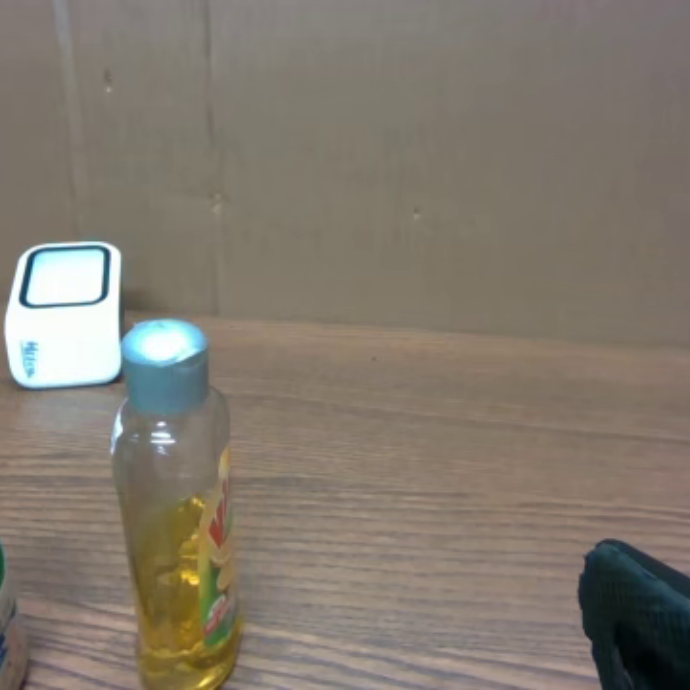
How far from the tips of my gripper is the yellow bottle located at [169, 430]?
[A] 13.7 cm
[B] 7.9 cm
A
